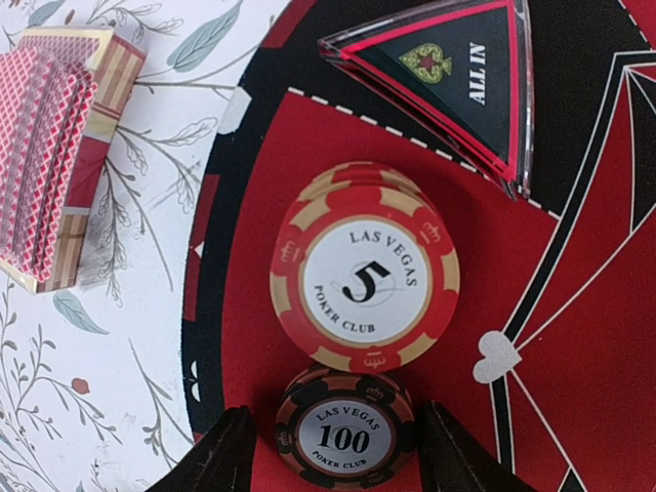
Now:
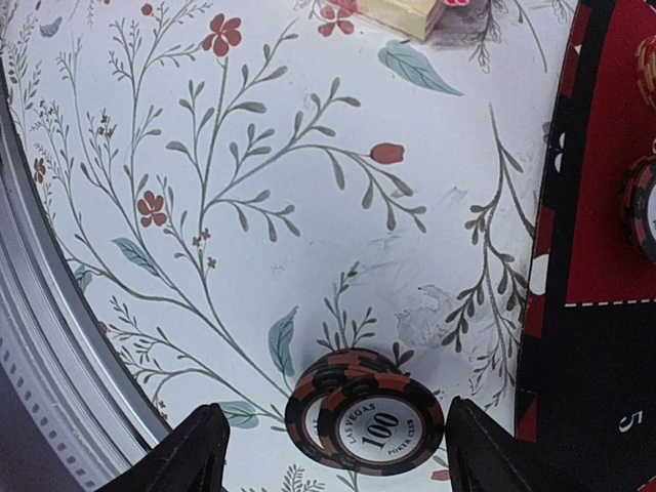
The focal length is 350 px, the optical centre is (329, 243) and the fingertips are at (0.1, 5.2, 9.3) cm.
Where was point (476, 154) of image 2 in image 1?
[131, 385]
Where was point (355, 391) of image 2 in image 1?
out of view
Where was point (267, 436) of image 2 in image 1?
out of view
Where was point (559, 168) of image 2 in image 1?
[198, 398]
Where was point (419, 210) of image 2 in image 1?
[112, 428]
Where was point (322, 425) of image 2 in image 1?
out of view
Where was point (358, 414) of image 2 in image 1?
out of view
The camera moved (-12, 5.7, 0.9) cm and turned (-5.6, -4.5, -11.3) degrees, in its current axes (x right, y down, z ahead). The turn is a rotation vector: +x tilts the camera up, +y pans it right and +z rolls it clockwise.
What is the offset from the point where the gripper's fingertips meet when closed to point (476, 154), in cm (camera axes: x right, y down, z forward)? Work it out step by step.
In image 1: (131, 385)
Lens distortion: too large to triangulate
Estimated depth ≈ 10.7 cm
Right of the camera ≈ 4.9 cm
Down from the camera ≈ -3.0 cm
From the fingertips = (right, down, depth) - fingertips = (4.9, -3.0, 10.7) - (0.1, 5.2, 9.3) = (4.8, -8.2, 1.4) cm
Would the fingertips close on that exact spot? no
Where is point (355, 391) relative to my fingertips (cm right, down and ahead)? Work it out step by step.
In image 1: out of view, so can't triangulate
Estimated depth ≈ 9.5 cm
Right of the camera ≈ 0.7 cm
Down from the camera ≈ 4.2 cm
From the fingertips = (right, down, depth) - fingertips = (0.7, 4.2, 9.5) - (0.1, 5.2, 9.3) = (0.6, -1.0, 0.2) cm
Would the fingertips close on that exact spot? maybe
